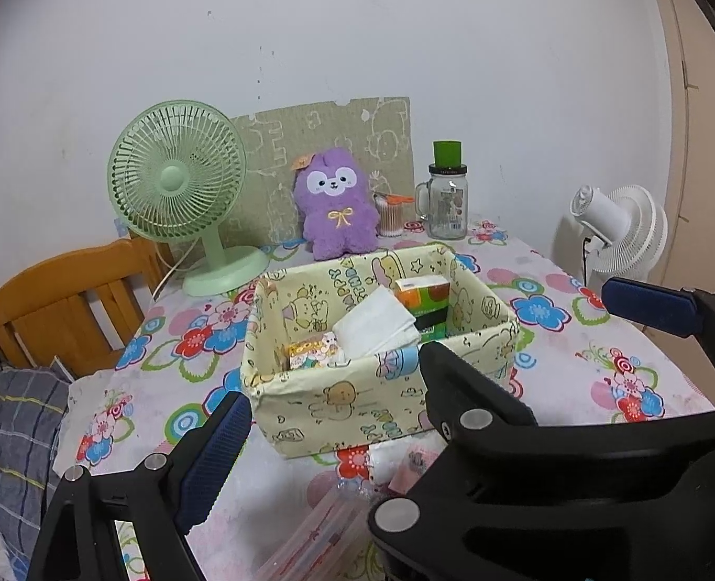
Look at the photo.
Input: delta depth the green desk fan seen at (179, 193) vs the white folded tissue pack seen at (373, 327)?
Output: approx. 11.8 centimetres
Input: Is the purple plush toy seen at (337, 212) nearer the camera than the yellow cartoon-print fabric basket seen at (363, 401), or is it the reverse?
Output: the yellow cartoon-print fabric basket
Input: farther from camera: the spot at (476, 105) or the orange-and-green tissue packet seen at (426, 303)?
Output: the spot at (476, 105)
Input: From the viewpoint of this shot, is the green lid seen at (447, 153) under 20 centimetres away? (yes/no)
Output: no
